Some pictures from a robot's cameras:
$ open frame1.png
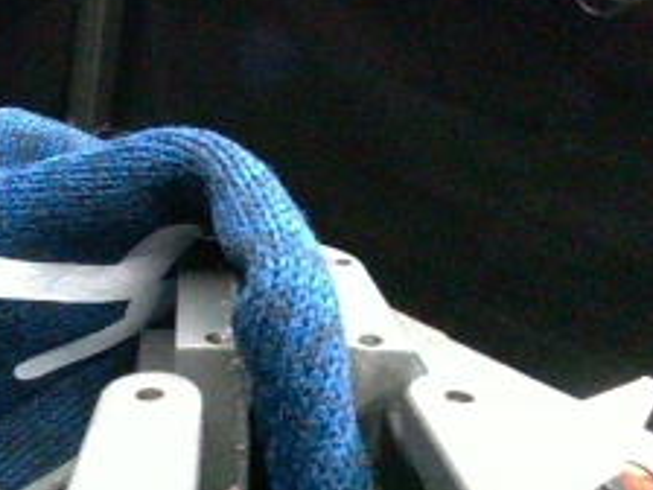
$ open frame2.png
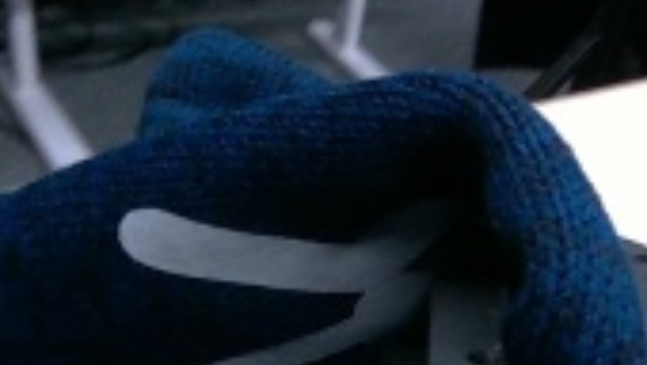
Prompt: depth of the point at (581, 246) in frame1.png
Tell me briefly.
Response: 1.33 m, roughly.

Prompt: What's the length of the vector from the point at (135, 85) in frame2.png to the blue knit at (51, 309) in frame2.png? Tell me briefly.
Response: About 1.83 m.

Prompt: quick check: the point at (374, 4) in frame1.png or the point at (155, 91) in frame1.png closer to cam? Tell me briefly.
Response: Should be the point at (374, 4) in frame1.png.

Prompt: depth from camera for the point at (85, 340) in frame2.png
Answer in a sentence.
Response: The camera is 0.12 m from the point at (85, 340) in frame2.png.

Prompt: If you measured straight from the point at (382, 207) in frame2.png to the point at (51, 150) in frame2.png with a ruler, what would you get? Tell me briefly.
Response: Around 1.59 m.

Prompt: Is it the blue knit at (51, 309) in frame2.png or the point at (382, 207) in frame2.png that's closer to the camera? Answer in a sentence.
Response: The closer one is the point at (382, 207) in frame2.png.

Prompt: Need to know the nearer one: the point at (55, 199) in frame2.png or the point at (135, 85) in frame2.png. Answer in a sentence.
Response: The closer one is the point at (55, 199) in frame2.png.

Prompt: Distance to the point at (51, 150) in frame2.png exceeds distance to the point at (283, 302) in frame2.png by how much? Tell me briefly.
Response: About 1.50 m further away.

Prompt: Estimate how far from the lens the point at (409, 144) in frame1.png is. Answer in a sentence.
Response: I'd say 1.40 m.

